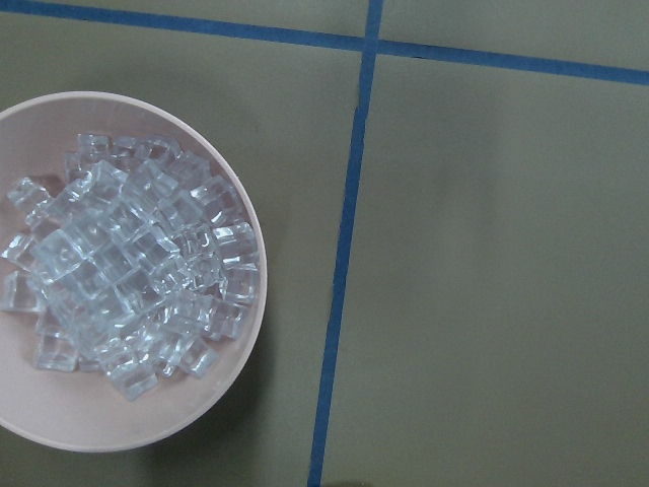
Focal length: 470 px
Point 580,93 is at a depth of 34.3 cm.
Point 613,280 is at a depth of 35.1 cm.
In this image, the depth of point 309,160 is roughly 35.0 cm.
